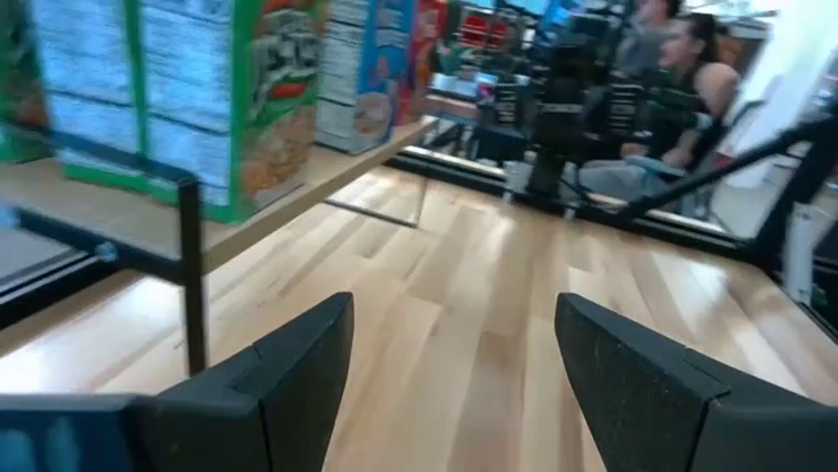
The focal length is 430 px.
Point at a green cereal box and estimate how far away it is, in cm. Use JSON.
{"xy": [231, 50], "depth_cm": 15.3}
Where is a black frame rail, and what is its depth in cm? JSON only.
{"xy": [178, 270], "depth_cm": 15.7}
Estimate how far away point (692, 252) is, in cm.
68.6
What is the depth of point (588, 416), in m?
0.090
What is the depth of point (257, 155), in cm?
18.6
